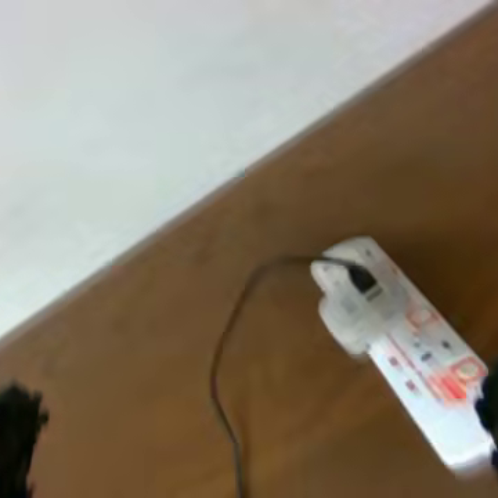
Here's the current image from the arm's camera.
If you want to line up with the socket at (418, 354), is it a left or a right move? right
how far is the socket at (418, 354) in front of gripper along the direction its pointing 206 mm
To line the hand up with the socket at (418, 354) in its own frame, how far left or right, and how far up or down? right by 134 mm; down by 146 mm
